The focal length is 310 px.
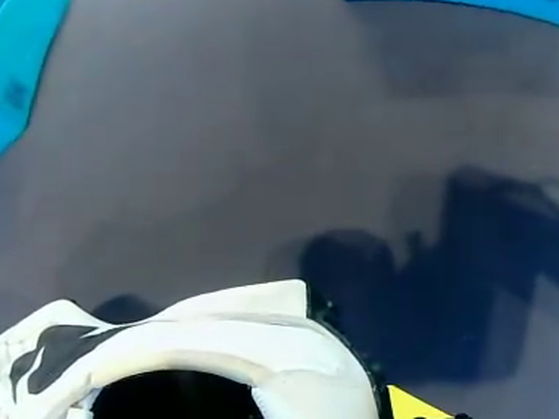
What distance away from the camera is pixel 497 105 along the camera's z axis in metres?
0.238

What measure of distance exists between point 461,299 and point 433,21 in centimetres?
29.3

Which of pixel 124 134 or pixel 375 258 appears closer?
pixel 375 258

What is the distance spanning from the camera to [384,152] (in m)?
0.235

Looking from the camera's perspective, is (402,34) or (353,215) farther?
(402,34)

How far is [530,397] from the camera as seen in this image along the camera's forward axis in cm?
17.0

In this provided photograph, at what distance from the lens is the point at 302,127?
0.807 feet

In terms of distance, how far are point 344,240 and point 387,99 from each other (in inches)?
5.11

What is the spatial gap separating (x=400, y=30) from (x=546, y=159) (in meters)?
0.198

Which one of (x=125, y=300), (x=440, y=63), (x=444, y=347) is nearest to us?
(x=444, y=347)

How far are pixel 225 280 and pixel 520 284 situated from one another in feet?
0.800

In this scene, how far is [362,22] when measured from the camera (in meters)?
0.270

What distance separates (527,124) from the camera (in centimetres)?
23.1

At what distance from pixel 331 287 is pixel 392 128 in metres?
0.138

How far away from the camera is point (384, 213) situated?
0.223 metres

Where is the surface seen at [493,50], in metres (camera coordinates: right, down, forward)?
(0.215, -0.196, 0.254)

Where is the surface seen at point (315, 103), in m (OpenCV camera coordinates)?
(0.026, -0.090, 0.250)

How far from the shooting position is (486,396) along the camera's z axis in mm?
179

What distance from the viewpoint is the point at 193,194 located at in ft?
0.796

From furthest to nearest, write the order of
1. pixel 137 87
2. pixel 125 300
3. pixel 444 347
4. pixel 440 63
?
pixel 137 87 > pixel 440 63 > pixel 125 300 > pixel 444 347

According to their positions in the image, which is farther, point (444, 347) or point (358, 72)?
point (358, 72)

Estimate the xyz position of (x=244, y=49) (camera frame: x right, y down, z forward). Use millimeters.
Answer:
(-42, -156, 273)

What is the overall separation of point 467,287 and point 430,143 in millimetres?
124
